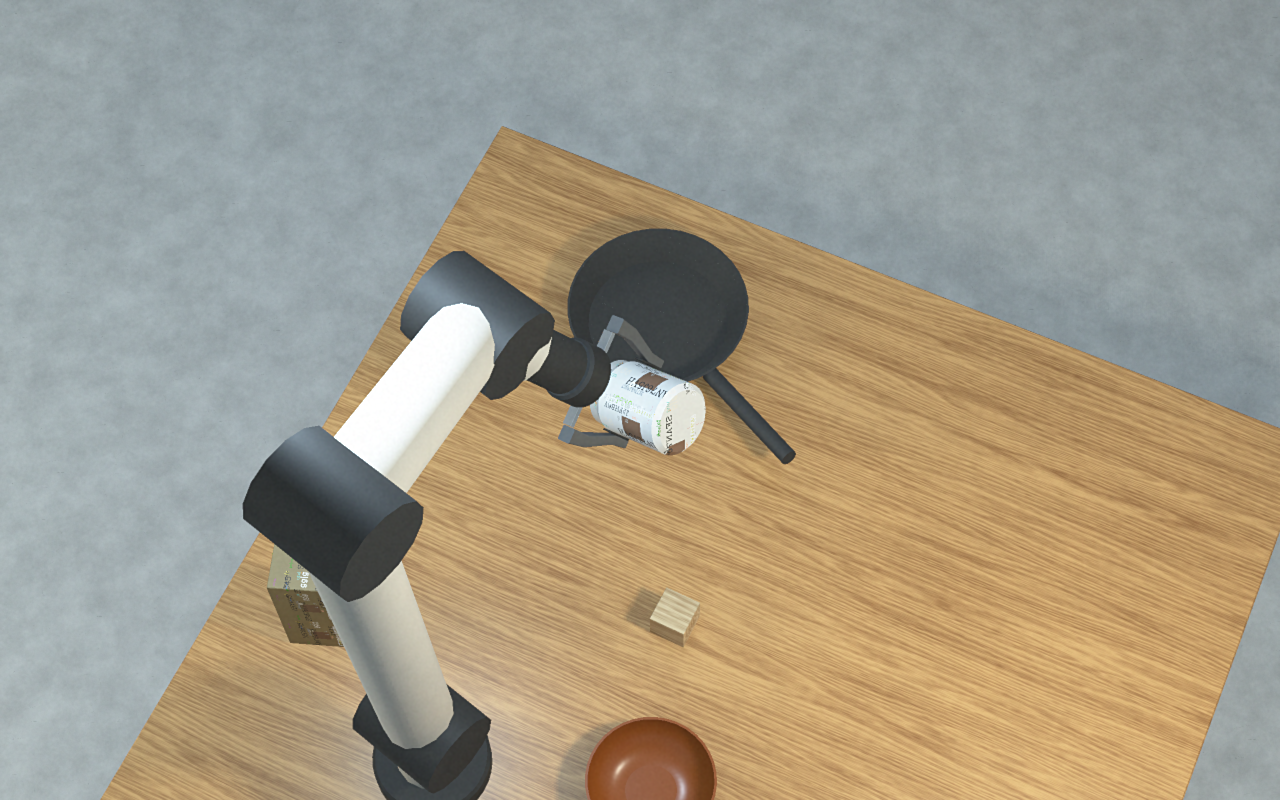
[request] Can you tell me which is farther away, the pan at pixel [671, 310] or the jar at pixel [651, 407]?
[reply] The pan.
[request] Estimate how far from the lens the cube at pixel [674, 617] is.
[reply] 2.64 m.
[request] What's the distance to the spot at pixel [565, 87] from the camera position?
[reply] 3.93 m.
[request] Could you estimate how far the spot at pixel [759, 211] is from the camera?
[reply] 3.81 m.
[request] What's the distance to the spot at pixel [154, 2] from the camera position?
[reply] 4.03 m.
